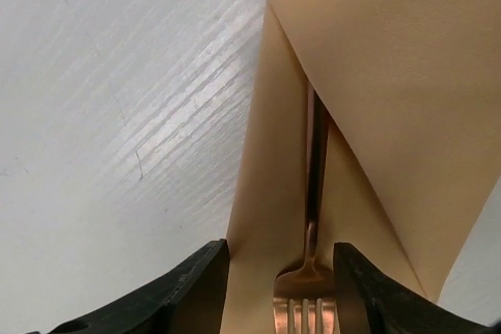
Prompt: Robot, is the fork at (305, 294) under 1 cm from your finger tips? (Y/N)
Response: N

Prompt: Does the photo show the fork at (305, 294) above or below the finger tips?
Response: below

